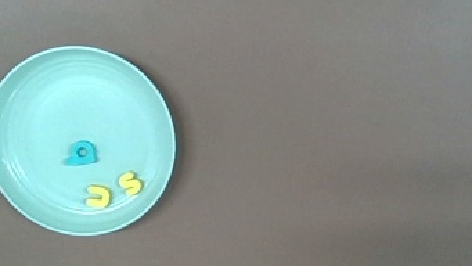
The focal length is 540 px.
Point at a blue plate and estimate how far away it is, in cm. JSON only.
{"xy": [65, 99], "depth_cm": 56.3}
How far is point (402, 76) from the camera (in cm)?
56.5
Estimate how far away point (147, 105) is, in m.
0.558
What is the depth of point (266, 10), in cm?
55.2
